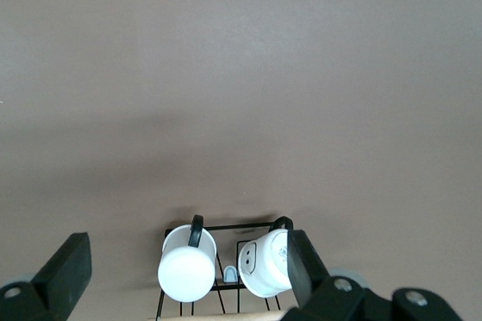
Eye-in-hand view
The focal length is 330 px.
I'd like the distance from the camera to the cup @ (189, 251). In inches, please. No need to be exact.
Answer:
19
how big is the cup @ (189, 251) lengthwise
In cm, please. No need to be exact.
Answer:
12
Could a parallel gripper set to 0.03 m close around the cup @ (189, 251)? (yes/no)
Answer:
no
